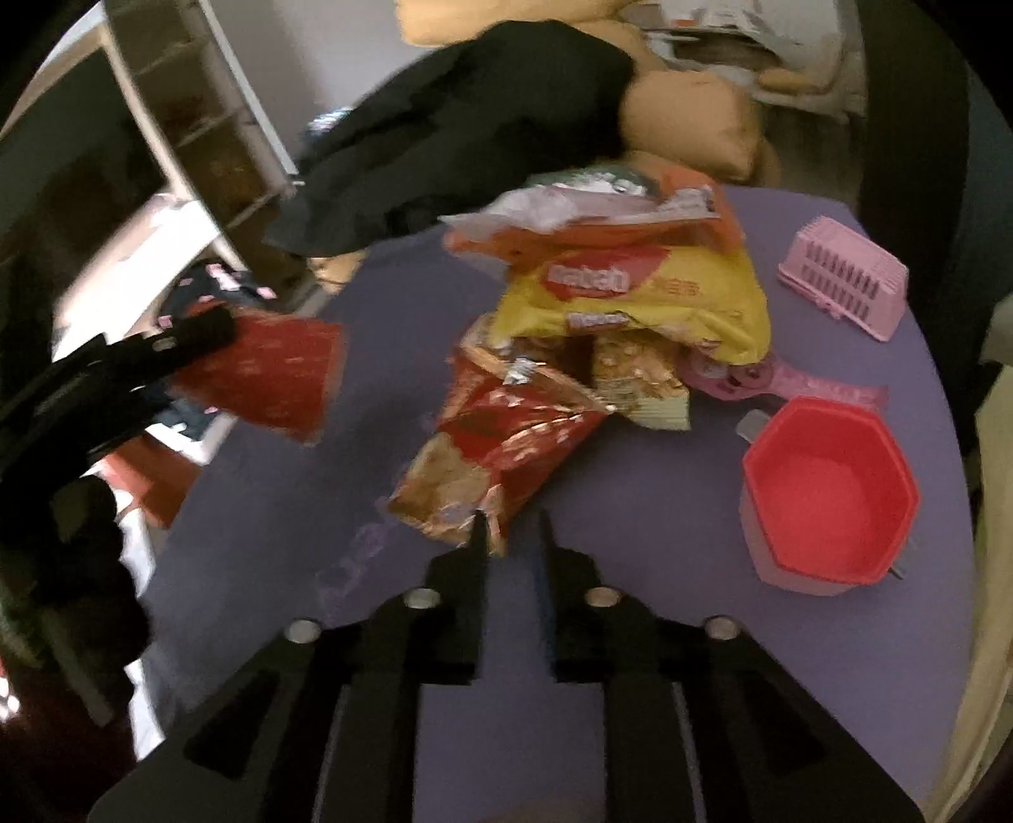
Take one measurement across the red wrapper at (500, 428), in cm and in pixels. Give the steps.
Physical size: about 8.3 cm
Edge pixels: (429, 534), (543, 365)
Size in the image = sqrt((543 - 429)^2 + (534 - 365)^2) = 204 px
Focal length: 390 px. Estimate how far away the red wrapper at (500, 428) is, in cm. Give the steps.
Depth = focal length * physical size / size in the image = 390 * 8.3 / 204 = 15.9 cm
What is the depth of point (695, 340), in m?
0.134
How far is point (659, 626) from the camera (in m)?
0.071
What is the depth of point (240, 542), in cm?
21.4
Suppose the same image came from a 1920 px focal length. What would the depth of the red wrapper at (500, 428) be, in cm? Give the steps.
Depth = focal length * physical size / size in the image = 1920 * 8.3 / 204 = 78.1 cm
